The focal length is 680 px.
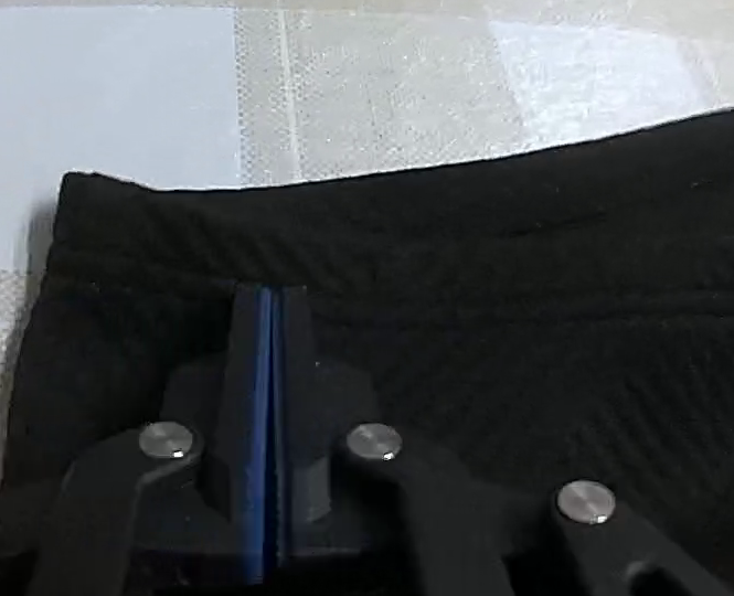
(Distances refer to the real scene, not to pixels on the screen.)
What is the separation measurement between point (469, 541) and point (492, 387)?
7.5 centimetres

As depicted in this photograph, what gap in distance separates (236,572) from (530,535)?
3.5 cm

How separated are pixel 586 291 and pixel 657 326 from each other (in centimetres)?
2.1

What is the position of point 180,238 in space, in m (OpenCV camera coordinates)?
(-0.040, -0.012, 0.141)

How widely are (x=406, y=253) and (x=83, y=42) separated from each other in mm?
109

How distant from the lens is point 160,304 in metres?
0.14

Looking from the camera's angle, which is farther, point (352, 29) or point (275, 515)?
point (352, 29)

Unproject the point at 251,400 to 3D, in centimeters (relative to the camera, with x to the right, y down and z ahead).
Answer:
(-1.6, 1.5, 9.8)

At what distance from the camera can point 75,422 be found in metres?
0.13

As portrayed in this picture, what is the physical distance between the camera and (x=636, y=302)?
157mm

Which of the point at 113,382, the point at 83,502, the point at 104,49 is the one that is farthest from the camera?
the point at 104,49

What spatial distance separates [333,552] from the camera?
0.08m

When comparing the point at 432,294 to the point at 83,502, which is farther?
the point at 432,294

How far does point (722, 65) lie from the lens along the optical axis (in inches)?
8.94

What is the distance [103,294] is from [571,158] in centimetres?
12.4

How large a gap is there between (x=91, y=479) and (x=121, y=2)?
0.507 ft

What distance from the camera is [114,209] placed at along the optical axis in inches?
5.51

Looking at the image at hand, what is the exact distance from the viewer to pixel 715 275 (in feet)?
0.54

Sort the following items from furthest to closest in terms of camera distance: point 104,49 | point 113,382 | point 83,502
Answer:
point 104,49
point 113,382
point 83,502

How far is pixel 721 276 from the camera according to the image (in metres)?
0.16

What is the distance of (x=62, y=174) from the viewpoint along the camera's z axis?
0.14 m

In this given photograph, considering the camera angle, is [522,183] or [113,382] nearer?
[113,382]

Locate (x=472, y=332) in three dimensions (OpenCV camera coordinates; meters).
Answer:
(0.023, 0.008, 0.149)
